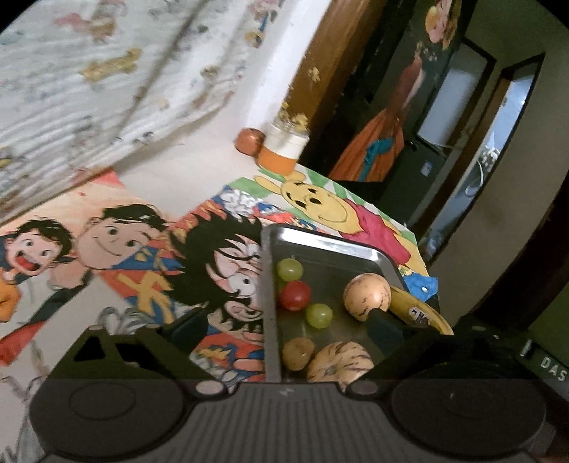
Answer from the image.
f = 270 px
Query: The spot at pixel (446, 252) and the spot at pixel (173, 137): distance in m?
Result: The vector from the spot at pixel (446, 252) to the spot at pixel (173, 137) has a length of 1.631 meters.
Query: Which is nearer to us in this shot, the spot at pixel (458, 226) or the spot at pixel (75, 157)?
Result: Between the spot at pixel (458, 226) and the spot at pixel (75, 157), the one closer to the camera is the spot at pixel (75, 157).
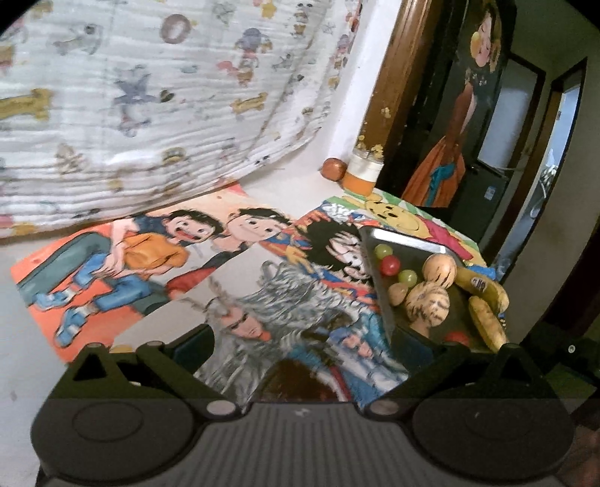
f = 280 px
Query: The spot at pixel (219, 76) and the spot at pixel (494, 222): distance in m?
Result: The vector from the spot at pixel (219, 76) to the spot at pixel (494, 222) has a length of 2.605 meters.
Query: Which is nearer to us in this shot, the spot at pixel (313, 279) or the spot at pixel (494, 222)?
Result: Between the spot at pixel (313, 279) and the spot at pixel (494, 222), the one closer to the camera is the spot at pixel (313, 279).
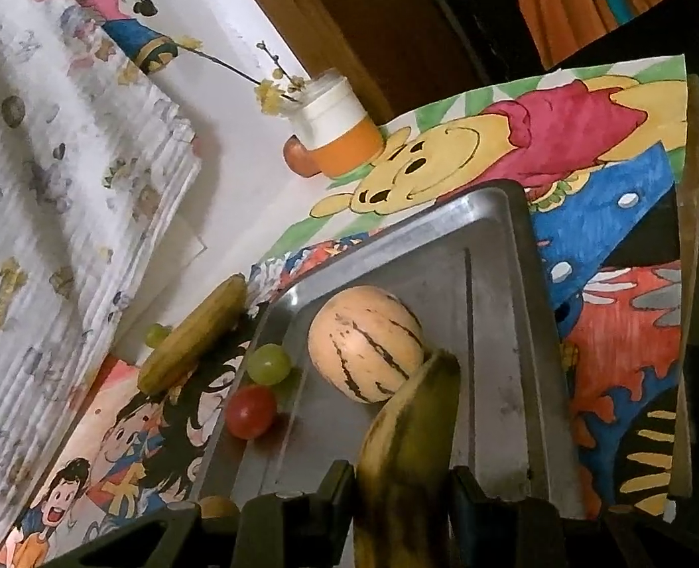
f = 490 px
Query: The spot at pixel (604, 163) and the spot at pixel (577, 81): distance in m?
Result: The vector from the spot at pixel (604, 163) to the spot at pixel (577, 81) has a length of 0.186 meters.
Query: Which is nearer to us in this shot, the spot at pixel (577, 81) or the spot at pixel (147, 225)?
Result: Between the spot at pixel (577, 81) and the spot at pixel (147, 225), the one closer to the camera is the spot at pixel (577, 81).
